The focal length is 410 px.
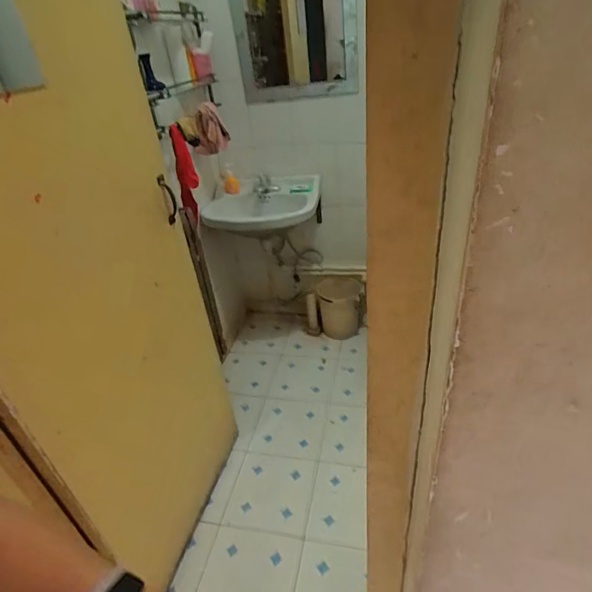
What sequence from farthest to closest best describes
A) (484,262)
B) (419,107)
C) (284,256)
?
(284,256)
(419,107)
(484,262)

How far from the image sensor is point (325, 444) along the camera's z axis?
1.660 meters

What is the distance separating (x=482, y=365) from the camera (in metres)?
0.231

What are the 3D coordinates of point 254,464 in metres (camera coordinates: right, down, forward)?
(-0.162, 0.665, 1.610)

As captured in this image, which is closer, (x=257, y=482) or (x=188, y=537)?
(x=188, y=537)

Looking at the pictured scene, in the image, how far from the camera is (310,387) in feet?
6.409

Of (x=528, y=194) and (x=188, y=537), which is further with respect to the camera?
(x=188, y=537)

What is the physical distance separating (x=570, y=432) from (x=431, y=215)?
0.162 m

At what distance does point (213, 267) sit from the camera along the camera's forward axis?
2346 millimetres

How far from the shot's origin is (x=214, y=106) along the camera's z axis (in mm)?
1688

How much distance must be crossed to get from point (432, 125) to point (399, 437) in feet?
1.012

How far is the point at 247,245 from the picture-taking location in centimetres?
228.1

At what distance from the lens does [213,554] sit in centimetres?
133.0

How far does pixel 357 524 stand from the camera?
1361 mm

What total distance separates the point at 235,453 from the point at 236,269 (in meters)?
1.041

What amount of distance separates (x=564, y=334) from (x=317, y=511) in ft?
4.618

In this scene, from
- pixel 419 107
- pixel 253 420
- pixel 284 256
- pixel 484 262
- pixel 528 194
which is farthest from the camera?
pixel 284 256

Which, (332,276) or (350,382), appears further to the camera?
(332,276)

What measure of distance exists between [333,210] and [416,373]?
176.4 centimetres

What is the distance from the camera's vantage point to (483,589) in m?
0.373

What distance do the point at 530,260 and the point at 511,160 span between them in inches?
1.97

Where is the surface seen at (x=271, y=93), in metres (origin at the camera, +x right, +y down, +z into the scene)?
(-0.104, -0.869, 1.750)

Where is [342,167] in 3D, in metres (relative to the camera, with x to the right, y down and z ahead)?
(0.215, -0.588, 1.874)
